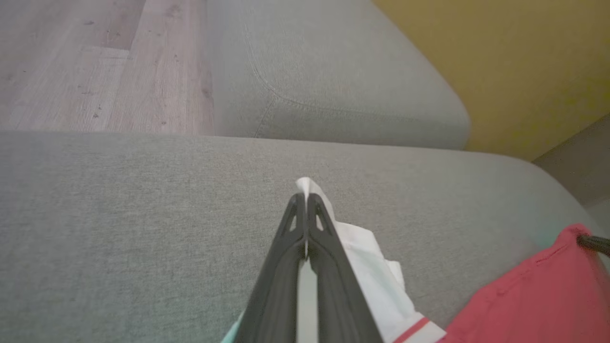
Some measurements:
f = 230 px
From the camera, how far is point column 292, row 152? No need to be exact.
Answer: 238 mm
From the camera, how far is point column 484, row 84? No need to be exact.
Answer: 571 mm
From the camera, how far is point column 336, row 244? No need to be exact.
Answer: 78 mm
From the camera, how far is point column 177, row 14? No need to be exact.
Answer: 981 mm
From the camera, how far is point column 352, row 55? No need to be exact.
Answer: 438 mm
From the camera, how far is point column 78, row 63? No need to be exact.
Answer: 661 mm
